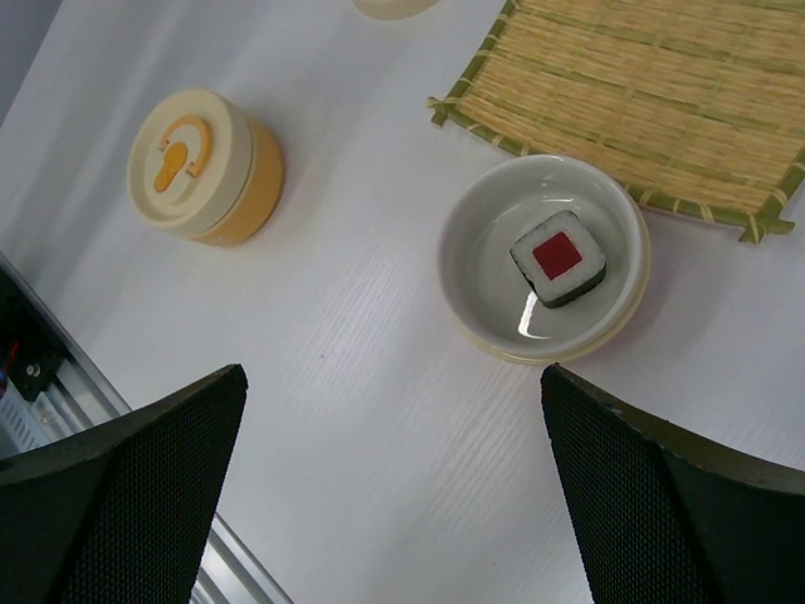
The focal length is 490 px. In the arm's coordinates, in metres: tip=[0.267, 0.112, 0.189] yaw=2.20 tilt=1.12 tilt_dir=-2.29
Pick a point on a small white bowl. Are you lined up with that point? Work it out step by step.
Small white bowl: at (493, 302)
Spot straight below the gripper: (509, 390)
Offset right in the picture ≈ -0.005 m
Offset up in the picture ≈ 0.054 m
Picture right, in the arm's axes = (cos(yaw), sin(yaw)) = (cos(2.20), sin(2.20)) = (-0.589, 0.808)
Picture up, in the arm's axes = (-sin(yaw), cos(yaw)) = (-0.808, -0.589)
Move = offset right · picture right + offset up · picture up = -0.005 · (-0.589, 0.808) + 0.054 · (-0.808, -0.589) = (-0.041, -0.036) m
Target = tip + move = (0.267, 0.112) + (-0.041, -0.036) = (0.226, 0.076) m
Distance to move = √((-0.041)² + (-0.036)²) = 0.055 m
Lined up (within 0.02 m)? 0.055 ≥ 0.02, so no
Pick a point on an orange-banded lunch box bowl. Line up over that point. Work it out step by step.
Orange-banded lunch box bowl: at (205, 176)
Spot straight below the gripper: (509, 390)
Offset right in the picture ≈ -0.210 m
Offset up in the picture ≈ 0.158 m
Picture right, in the arm's axes = (cos(yaw), sin(yaw)) = (cos(2.20), sin(2.20)) = (-0.589, 0.808)
Picture up, in the arm's axes = (-sin(yaw), cos(yaw)) = (-0.808, -0.589)
Move = offset right · picture right + offset up · picture up = -0.210 · (-0.589, 0.808) + 0.158 · (-0.808, -0.589) = (-0.004, -0.263) m
Target = tip + move = (0.267, 0.112) + (-0.004, -0.263) = (0.263, -0.151) m
Distance to move = √((-0.004)² + (-0.263)²) = 0.263 m
Lined up already (within 0.02 m)? 0.263 ≥ 0.02, so no
